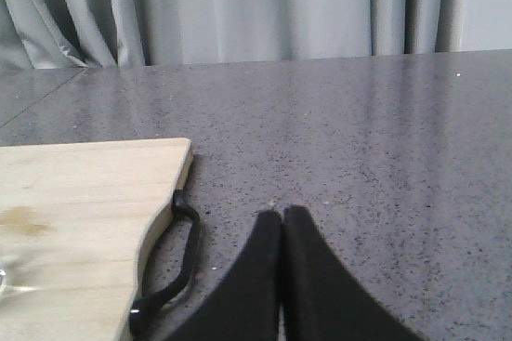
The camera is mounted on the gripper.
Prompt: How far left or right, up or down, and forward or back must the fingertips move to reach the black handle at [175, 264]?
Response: 0.062 m to the left, 0.098 m down and 0.117 m forward

